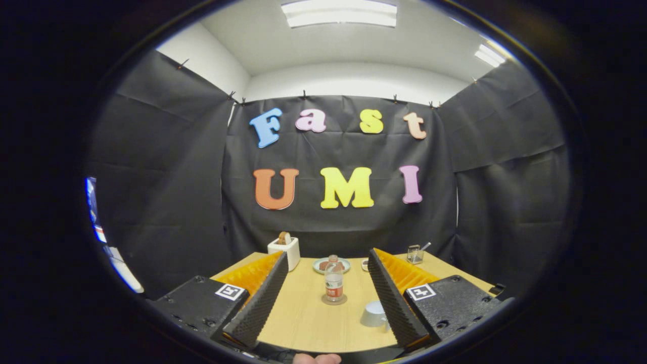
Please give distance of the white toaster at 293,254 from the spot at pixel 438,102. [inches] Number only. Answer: 85.5
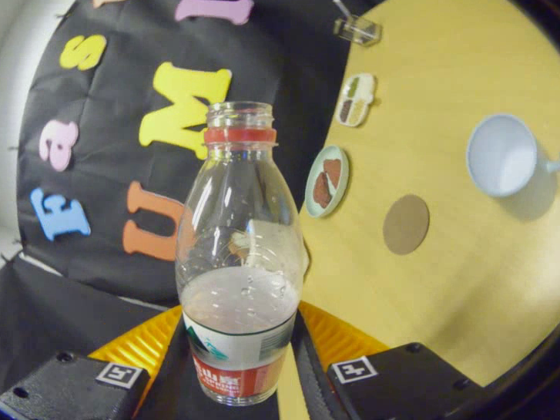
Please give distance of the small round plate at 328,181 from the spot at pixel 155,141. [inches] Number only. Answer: 23.4
